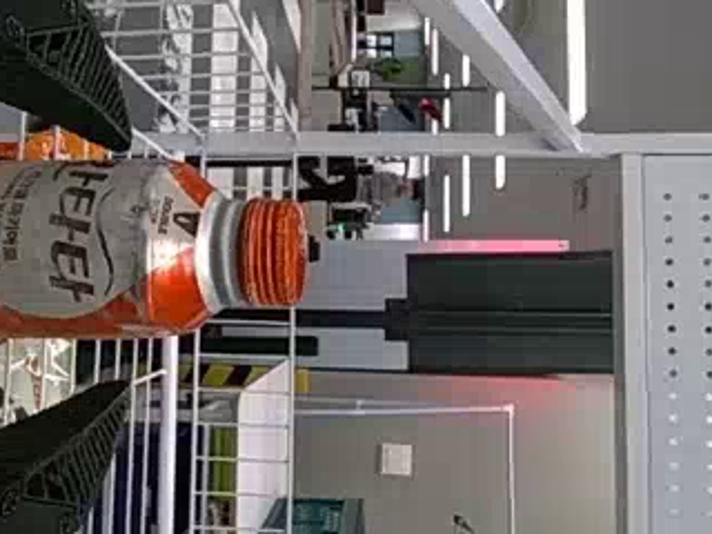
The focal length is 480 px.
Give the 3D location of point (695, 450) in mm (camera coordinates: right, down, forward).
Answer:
(242, 132, 363)

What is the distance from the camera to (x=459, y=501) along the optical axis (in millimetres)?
1934

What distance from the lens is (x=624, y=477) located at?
362 mm

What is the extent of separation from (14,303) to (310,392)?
197.5cm

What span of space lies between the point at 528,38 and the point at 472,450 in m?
4.477

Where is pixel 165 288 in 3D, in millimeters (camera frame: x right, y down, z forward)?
(-58, 6, 143)

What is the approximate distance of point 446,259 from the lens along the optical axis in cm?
135.1

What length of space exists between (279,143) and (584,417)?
1.960m

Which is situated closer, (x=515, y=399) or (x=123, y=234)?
(x=123, y=234)

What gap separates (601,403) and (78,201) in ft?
7.136

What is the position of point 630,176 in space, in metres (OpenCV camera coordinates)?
(0.202, -0.067, 0.371)

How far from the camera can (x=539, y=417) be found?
1.949 metres

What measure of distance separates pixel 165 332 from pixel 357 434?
1.962 metres

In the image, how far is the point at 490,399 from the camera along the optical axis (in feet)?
6.456

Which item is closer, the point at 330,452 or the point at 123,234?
the point at 123,234

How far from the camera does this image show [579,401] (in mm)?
1956

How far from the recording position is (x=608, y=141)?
0.372 m

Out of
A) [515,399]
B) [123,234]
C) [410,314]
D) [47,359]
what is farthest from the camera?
[515,399]

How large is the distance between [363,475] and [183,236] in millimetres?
2033

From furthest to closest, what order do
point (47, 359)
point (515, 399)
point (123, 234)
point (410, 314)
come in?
point (515, 399)
point (410, 314)
point (47, 359)
point (123, 234)

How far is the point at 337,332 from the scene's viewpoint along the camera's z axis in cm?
204.8

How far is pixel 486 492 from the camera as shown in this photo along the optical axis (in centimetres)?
192.4

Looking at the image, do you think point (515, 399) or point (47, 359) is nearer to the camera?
point (47, 359)
